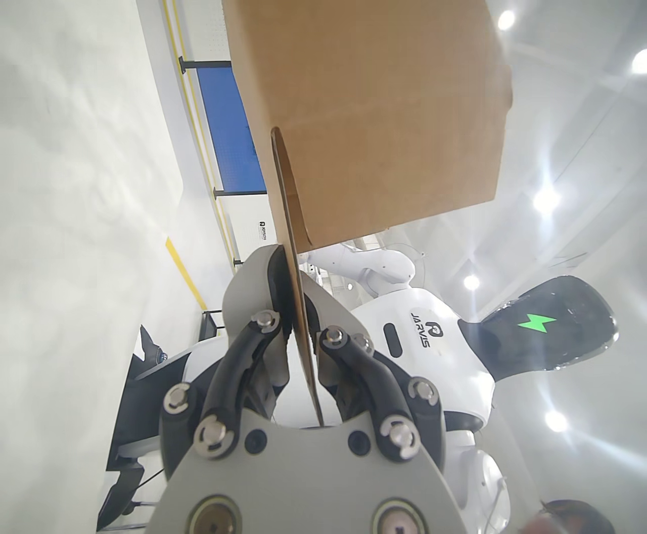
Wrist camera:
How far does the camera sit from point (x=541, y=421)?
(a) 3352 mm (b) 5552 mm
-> a
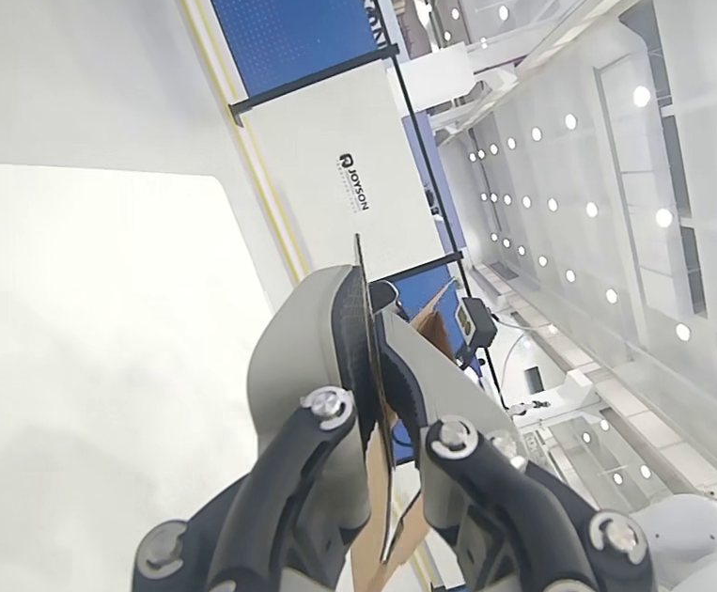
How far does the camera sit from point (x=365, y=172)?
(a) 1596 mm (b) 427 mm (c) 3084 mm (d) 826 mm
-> c
